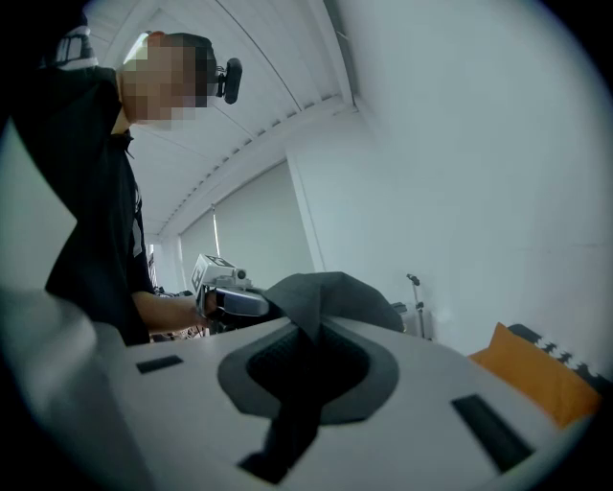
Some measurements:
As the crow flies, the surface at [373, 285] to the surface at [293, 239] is 38.8 in.
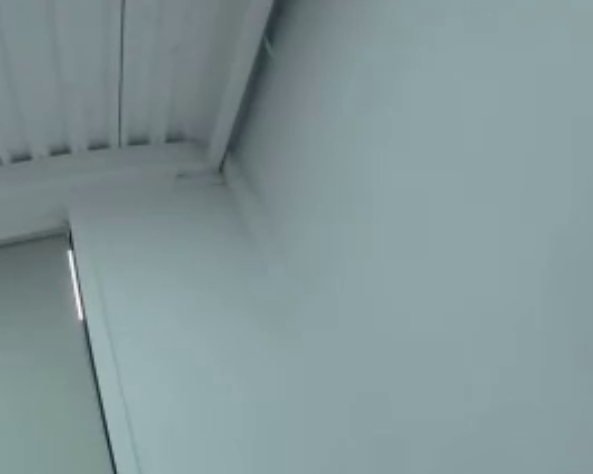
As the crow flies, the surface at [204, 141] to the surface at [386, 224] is 53.7 in.
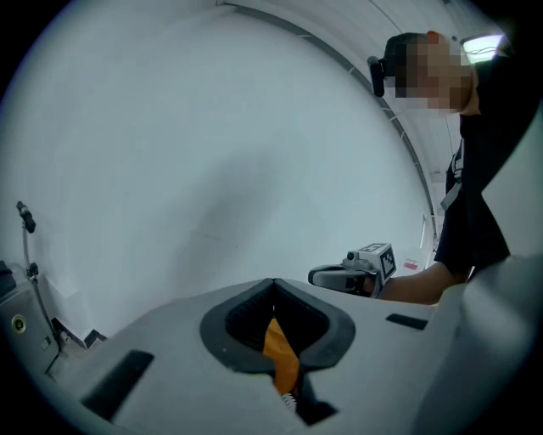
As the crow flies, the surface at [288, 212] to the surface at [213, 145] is 16.5 in.
